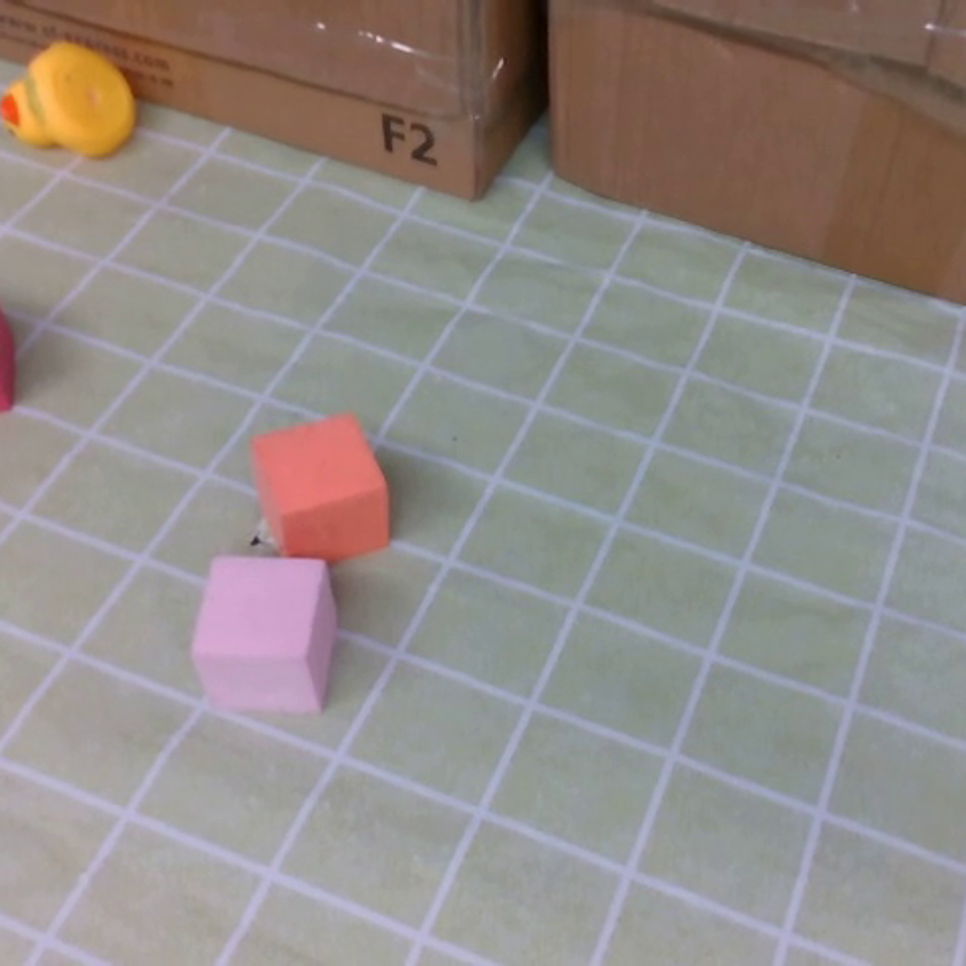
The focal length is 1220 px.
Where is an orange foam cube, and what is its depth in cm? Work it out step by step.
Location: (323, 484)
Endpoints: (306, 425), (340, 560)
Span in pixels = sqrt((340 - 306)**2 + (560 - 425)**2) = 139 px
True span ~ 4.8 cm
Distance from the camera = focal length * true span / span in pixels = 1220 * 4.8 / 139 = 42.1 cm
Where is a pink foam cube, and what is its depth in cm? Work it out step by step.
Location: (268, 614)
Endpoints: (261, 712), (267, 557)
Span in pixels = sqrt((267 - 261)**2 + (712 - 557)**2) = 155 px
True span ~ 5.0 cm
Distance from the camera = focal length * true span / span in pixels = 1220 * 5.0 / 155 = 39.4 cm
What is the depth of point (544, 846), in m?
0.374
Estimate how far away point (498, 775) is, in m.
0.386
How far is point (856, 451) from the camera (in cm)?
47.5
